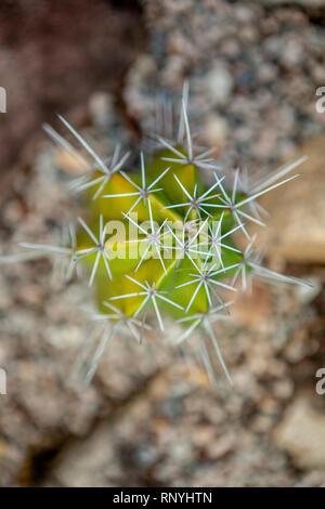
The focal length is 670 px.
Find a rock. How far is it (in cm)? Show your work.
Position in the image: (219, 85)
Edges: (217, 103), (221, 65)
Size in the image = sqrt((221 - 217)^2 + (103 - 65)^2) = 38 px
Actual size: about 1.8 cm
Distance from the camera = focal length * actual size / size in the image = 670 * 1.8 / 38 = 31.7 cm
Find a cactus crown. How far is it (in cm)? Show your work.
Position in the image: (166, 238)
Edges: (185, 85), (211, 377)
Size in the image = sqrt((211 - 185)^2 + (377 - 85)^2) = 293 px
Actual size: about 10.9 cm
Distance from the camera = focal length * actual size / size in the image = 670 * 10.9 / 293 = 24.9 cm
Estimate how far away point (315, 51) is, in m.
0.33
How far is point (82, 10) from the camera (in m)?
0.31
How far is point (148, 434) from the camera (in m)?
0.32
